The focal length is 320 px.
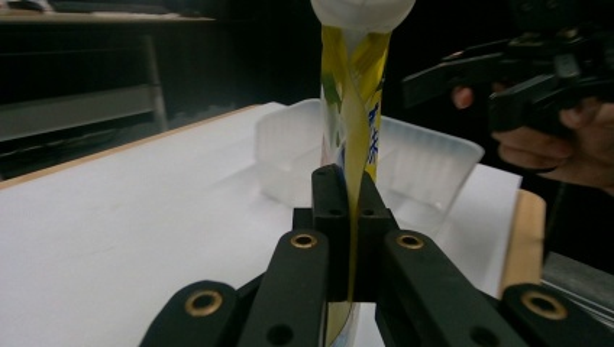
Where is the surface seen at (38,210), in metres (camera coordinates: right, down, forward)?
(-0.290, 0.040, 0.337)

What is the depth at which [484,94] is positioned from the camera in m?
0.258

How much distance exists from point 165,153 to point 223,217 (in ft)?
0.594

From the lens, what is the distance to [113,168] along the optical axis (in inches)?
16.48

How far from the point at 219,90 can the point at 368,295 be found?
2.018m

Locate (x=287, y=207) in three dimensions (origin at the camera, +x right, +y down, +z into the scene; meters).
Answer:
(-0.024, 0.040, 0.376)

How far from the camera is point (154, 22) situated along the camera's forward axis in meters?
1.338

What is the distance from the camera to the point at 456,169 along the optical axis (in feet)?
1.193

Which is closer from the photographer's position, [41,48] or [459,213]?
[459,213]

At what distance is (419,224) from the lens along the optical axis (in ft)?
1.200

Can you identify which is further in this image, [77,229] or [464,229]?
[464,229]

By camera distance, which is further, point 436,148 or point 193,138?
point 193,138

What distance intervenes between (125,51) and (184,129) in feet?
4.116

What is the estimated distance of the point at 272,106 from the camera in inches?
26.89

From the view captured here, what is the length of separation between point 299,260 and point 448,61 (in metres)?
0.260

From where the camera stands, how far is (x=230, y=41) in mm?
1701

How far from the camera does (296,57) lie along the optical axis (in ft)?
4.750
